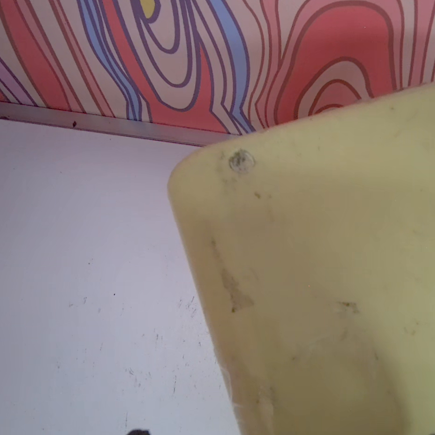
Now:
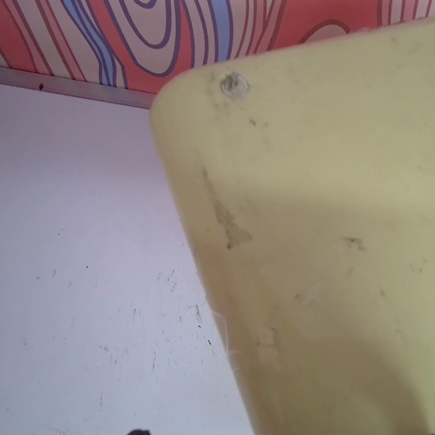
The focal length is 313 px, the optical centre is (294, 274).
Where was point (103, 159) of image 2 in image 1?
[129, 191]
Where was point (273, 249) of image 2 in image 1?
[274, 314]
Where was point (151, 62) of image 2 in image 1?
[173, 99]
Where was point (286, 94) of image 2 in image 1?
[288, 167]
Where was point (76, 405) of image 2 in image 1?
[102, 424]
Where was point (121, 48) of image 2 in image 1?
[147, 88]
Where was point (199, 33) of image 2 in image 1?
[218, 73]
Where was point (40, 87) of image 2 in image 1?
[74, 124]
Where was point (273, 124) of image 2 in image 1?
[275, 196]
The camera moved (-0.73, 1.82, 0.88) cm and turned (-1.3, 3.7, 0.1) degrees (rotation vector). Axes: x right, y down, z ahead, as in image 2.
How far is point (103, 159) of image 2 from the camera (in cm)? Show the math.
Same point in image 1: (129, 191)
Lens distortion: small, but non-square pixels can throw off triangulation
Estimated depth ≈ 33.2 cm
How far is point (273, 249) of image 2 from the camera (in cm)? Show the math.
Same point in image 1: (274, 314)
Lens distortion: small
Without the rotation = (274, 314) rotated by (1.3, -3.7, -0.1) degrees = (254, 307)
Parallax in y = 307 - 249 = 58 px
Pixels from centre = 307 - 274 = 33 px
Depth = (focal length * move down - pixels from centre * move ahead) / parallax = (313 * 1.82 - 33 * 0.88) / 58 = (569.66 - 29.04) / 58 = 540.62 / 58 = 9.3 cm
